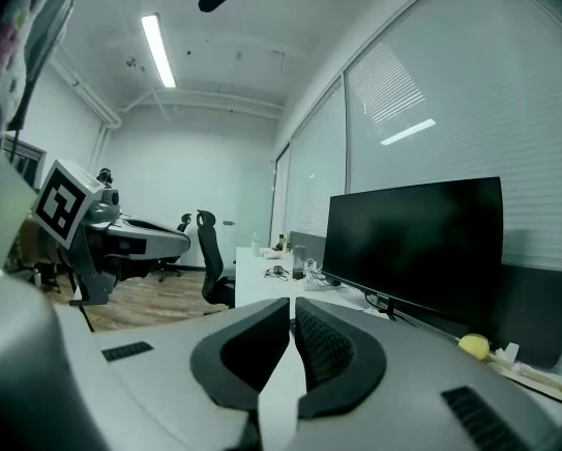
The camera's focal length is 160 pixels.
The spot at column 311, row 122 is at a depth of 159 cm.
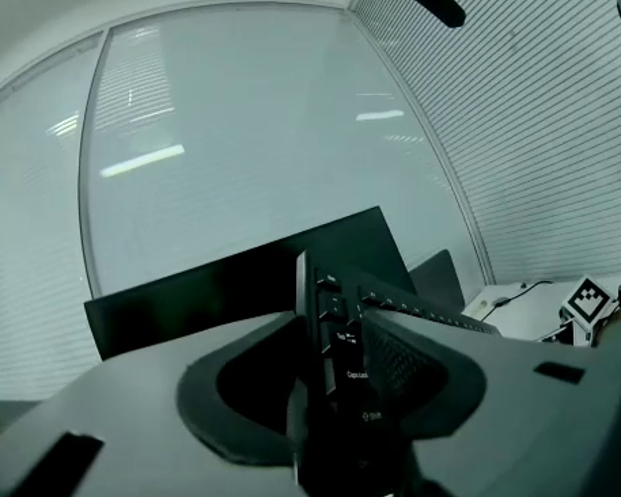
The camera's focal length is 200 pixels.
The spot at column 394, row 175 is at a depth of 67 cm.
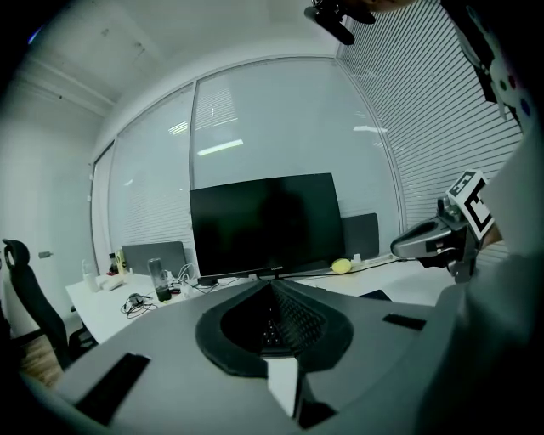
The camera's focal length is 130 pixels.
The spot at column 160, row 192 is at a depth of 76 cm.
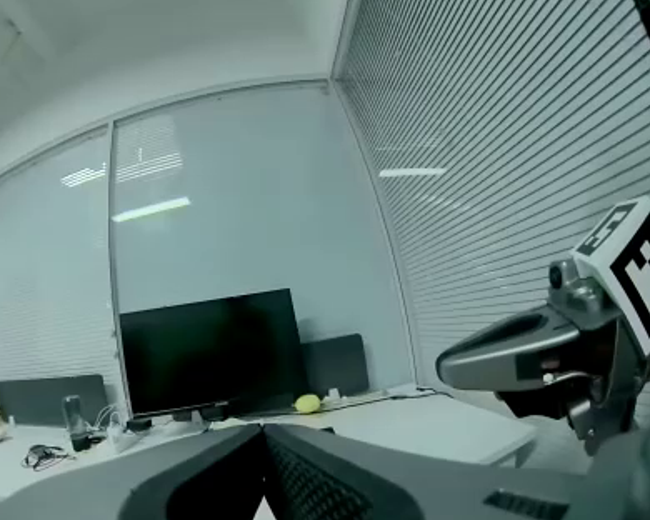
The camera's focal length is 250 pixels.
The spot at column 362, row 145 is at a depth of 132 cm.
